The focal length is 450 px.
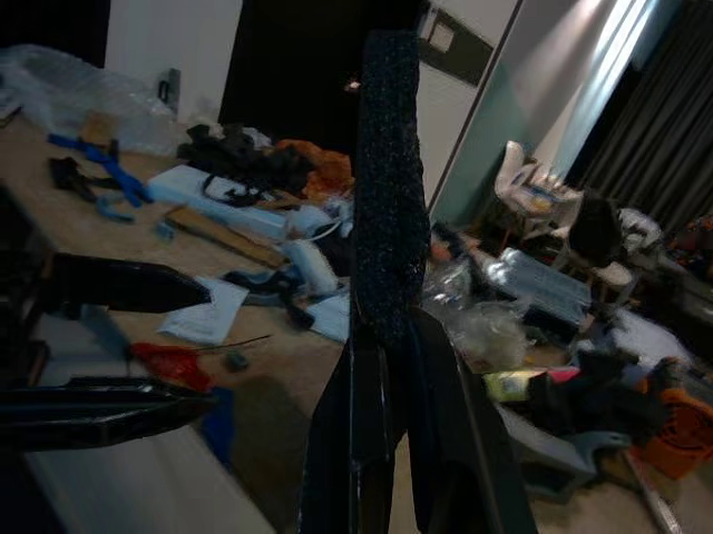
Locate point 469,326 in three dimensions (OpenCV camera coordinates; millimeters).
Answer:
(111, 64, 439)

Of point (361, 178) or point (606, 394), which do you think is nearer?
point (361, 178)

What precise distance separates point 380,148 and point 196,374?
0.847 feet

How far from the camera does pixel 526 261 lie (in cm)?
76.5

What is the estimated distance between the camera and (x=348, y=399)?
76mm

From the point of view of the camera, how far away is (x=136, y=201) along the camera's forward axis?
0.541 m

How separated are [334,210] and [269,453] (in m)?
0.422

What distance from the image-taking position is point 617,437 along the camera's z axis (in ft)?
1.143

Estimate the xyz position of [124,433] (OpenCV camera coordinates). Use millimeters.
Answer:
(-81, 60, 155)

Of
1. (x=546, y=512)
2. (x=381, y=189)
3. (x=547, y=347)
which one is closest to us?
(x=381, y=189)

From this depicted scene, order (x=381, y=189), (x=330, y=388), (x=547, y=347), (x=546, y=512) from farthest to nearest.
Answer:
(x=547, y=347) > (x=546, y=512) > (x=381, y=189) > (x=330, y=388)

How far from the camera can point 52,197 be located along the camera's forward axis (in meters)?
0.492

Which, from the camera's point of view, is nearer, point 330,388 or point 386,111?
point 330,388

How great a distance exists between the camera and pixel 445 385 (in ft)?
0.247

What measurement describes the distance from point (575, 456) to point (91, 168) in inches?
25.06

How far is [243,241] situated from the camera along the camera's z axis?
21.40 inches

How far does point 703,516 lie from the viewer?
0.395 m

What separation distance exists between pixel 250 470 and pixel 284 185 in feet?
1.723

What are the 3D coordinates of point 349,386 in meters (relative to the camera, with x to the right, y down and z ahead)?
(-0.001, 0.022, 0.078)

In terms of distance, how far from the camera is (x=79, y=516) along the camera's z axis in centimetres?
86.7

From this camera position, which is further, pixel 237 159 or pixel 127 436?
pixel 237 159

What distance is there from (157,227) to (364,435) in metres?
0.501
